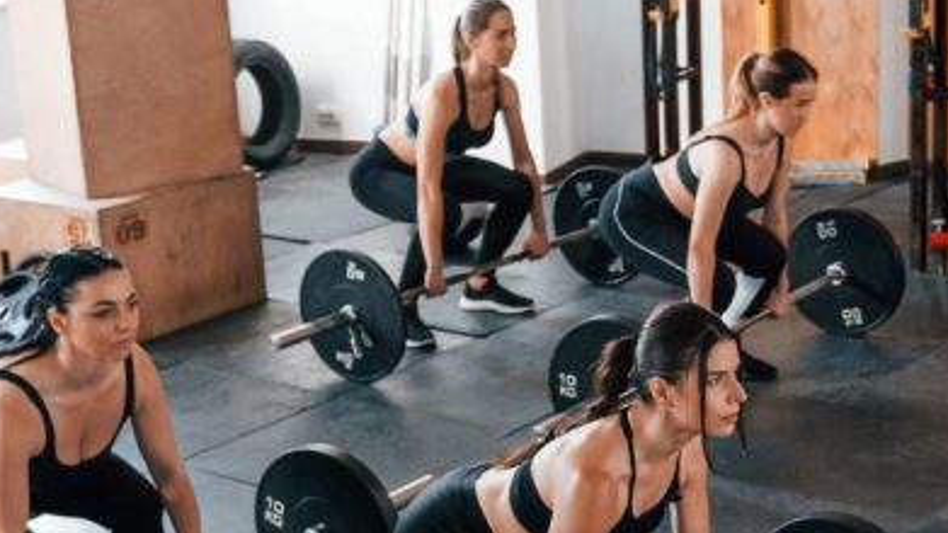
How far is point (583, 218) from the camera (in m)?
7.039
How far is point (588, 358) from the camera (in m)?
5.461
